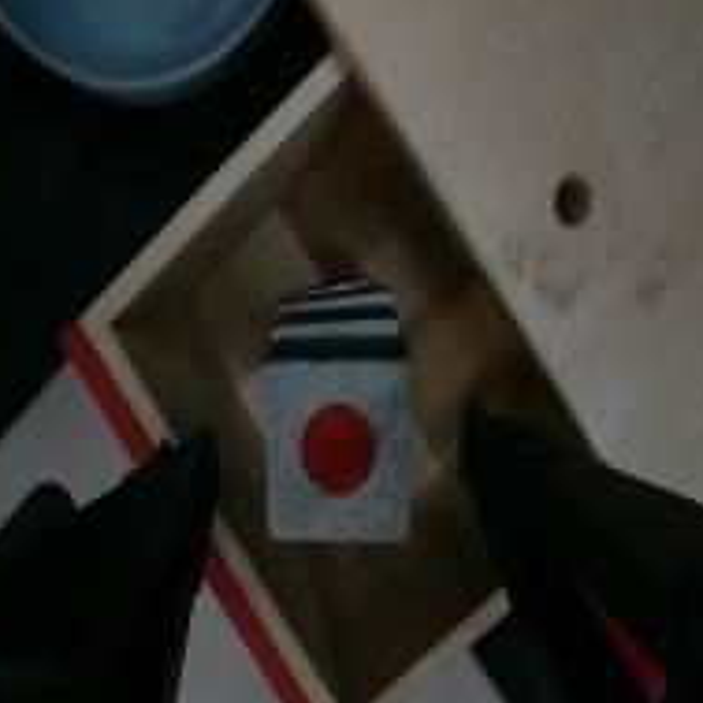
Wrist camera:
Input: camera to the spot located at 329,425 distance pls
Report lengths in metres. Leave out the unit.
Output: 0.147
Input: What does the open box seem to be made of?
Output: The box seems to be made of wood.
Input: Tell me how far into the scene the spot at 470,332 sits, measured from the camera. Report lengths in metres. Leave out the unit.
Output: 0.257
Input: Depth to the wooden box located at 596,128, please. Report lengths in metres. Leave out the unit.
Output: 0.150
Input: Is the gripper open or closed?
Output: The gripper is open, with a gap between its two dark fingers.
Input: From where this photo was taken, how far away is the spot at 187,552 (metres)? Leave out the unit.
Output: 0.118
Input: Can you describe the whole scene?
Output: A dimly lit view looks down into an open wooden box holding a pale grey item with a red circle and dark stripes. A light-coloured board with a hole covers the upper right, and part of a blue rounded object shows at the upper left. Two dark gripper fingers reach in from the lower corners.
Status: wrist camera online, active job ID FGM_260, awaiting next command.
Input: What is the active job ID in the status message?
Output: The active job ID is FGM_260.
